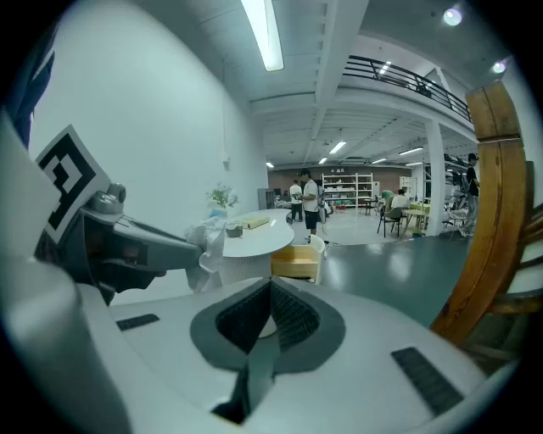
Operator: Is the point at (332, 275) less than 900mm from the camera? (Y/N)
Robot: N
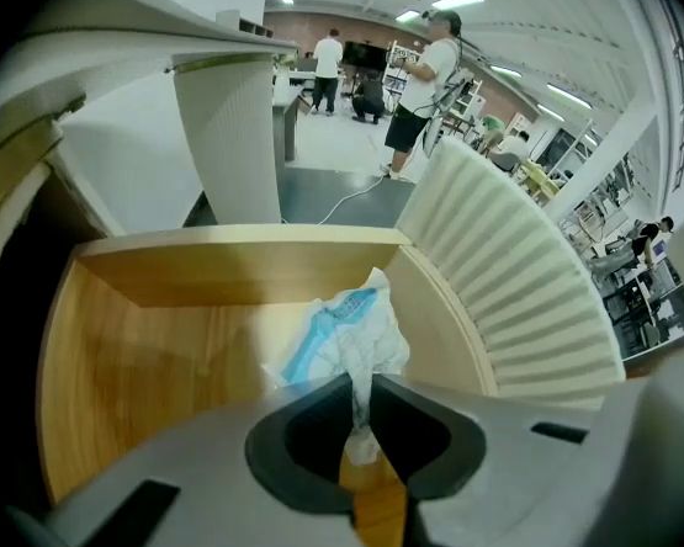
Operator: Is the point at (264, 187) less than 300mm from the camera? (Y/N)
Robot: N
